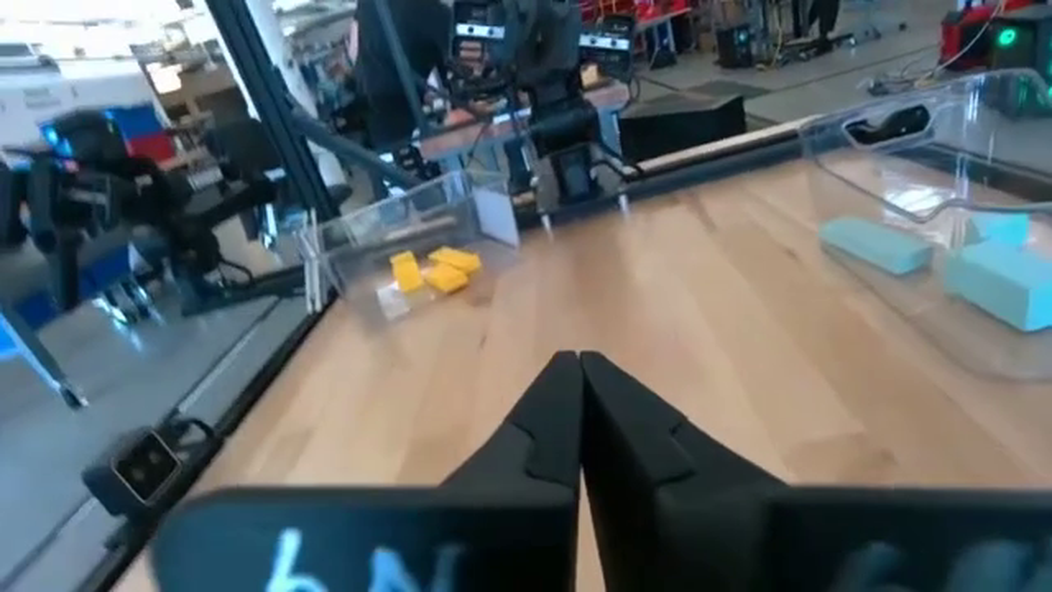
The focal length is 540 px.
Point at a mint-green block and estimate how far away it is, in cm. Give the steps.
Location: (890, 247)
Edges: (820, 227), (931, 262)
Span in pixels = √((931 − 820)² + (262 − 227)²) = 116 px
Actual span ≈ 9.6 cm
Distance = focal length × actual span ÷ span in pixels = 540 × 9.6 ÷ 116 = 44.7 cm
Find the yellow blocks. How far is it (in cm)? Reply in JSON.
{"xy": [433, 273], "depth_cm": 65.1}
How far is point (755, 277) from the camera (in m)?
0.461
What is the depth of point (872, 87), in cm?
365.9
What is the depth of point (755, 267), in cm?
47.5
